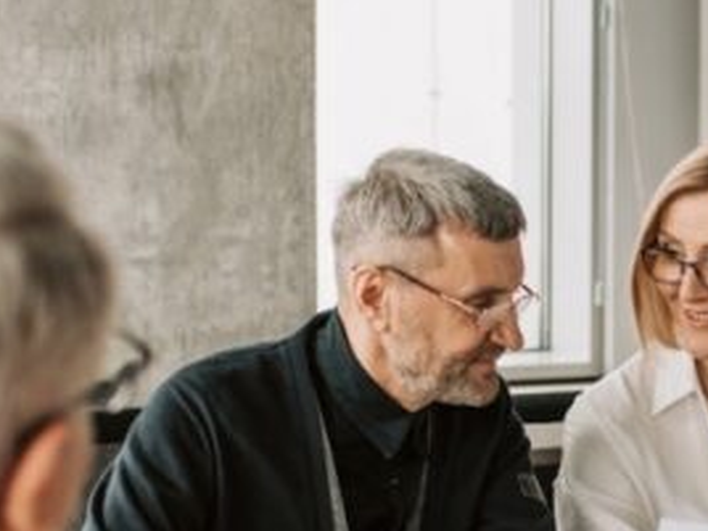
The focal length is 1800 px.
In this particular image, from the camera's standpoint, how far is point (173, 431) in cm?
195

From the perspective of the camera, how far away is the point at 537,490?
6.95 ft

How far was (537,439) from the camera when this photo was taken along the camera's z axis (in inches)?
121

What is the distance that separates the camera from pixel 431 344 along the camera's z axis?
196cm

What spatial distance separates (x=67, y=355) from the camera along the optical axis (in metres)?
0.84

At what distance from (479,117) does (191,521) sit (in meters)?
1.61

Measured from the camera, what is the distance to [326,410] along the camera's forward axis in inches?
79.4

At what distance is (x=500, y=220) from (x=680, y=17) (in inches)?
57.3

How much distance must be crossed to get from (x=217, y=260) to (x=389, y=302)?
95 cm

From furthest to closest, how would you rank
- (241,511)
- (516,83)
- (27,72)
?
(516,83) → (27,72) → (241,511)

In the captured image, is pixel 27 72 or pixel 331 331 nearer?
pixel 331 331

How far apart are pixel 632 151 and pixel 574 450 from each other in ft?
3.85

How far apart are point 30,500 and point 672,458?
151 centimetres

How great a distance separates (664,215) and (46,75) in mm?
1000

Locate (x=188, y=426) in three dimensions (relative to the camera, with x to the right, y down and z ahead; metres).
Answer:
(-0.17, 0.17, 1.95)

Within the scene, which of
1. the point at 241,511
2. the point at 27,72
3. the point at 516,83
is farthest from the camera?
the point at 516,83

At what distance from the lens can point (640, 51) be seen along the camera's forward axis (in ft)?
10.8

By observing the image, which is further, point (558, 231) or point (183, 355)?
point (558, 231)

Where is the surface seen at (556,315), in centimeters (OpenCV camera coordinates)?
(38, 9, 339)

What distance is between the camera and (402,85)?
332cm

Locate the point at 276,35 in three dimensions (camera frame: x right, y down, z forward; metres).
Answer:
(-0.12, -0.36, 2.92)

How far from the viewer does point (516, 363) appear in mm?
3296
